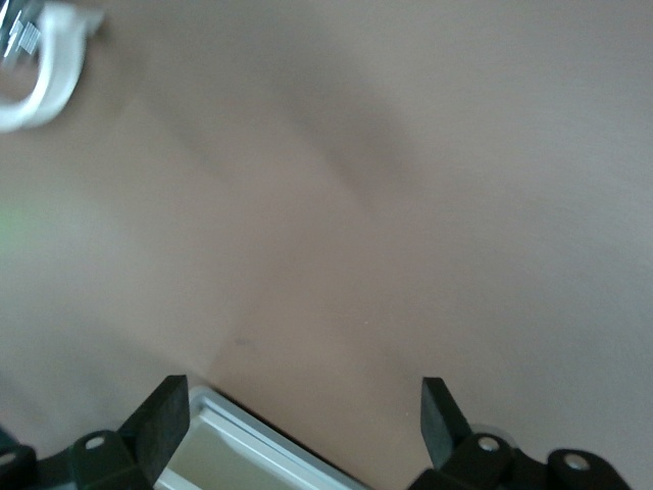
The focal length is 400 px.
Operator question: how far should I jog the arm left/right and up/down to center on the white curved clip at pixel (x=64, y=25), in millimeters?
left 164 mm / up 201 mm
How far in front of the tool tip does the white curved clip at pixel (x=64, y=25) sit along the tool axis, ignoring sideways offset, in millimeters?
111 mm
